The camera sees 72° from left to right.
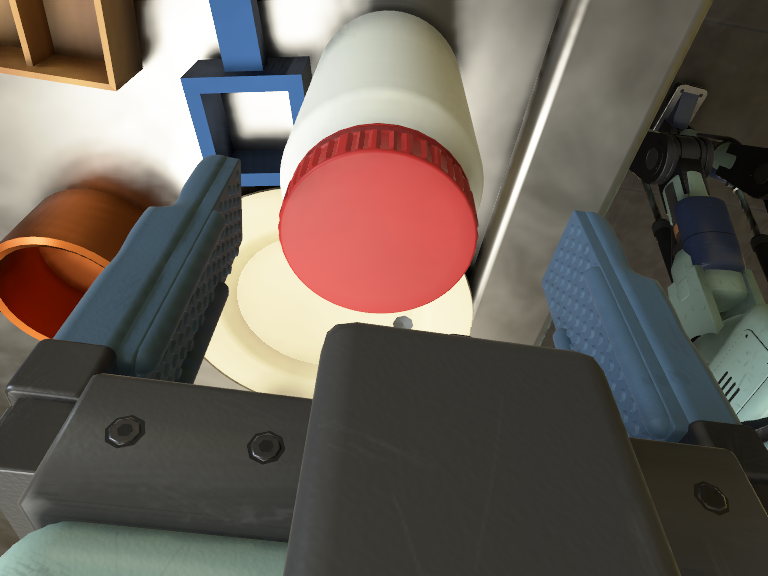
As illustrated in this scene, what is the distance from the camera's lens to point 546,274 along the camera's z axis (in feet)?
0.542

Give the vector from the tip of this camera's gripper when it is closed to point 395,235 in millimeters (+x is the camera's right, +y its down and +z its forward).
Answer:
(-2, 1, 20)

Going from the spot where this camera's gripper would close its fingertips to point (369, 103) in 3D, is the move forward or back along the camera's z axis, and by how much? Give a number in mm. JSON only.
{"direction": "forward", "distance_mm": 22}

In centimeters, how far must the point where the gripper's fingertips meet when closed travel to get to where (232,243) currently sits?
4.9

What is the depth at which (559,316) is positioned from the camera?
0.151 m

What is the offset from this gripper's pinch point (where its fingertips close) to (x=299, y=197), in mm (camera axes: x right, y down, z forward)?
(-33, -10, 12)

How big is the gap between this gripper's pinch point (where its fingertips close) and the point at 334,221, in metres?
0.028

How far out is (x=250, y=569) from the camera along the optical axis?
0.183ft

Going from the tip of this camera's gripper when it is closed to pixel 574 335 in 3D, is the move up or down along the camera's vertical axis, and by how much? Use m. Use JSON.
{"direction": "down", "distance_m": 0.031}

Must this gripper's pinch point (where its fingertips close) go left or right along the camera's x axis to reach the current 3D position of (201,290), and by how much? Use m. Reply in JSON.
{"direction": "left", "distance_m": 0.048}

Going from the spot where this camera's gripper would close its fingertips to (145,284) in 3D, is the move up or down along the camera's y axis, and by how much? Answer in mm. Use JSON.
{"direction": "down", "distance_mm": 18}

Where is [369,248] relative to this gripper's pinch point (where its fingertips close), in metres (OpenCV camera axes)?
(-0.011, 0.005, 0.024)

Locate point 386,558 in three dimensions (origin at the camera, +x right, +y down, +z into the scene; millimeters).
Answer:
(0, 20, 38)

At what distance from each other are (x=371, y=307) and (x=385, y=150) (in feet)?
0.209

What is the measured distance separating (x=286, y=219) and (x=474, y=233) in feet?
0.206

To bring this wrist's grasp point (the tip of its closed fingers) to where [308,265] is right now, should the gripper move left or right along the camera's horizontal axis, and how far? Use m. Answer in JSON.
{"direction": "left", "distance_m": 0.032}

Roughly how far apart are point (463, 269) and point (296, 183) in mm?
65

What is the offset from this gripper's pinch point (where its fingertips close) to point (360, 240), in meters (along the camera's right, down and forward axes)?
(-0.014, 0.003, 0.022)

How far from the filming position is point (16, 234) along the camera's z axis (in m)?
0.307

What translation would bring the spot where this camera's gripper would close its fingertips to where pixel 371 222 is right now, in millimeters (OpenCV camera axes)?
(-10, -3, 17)
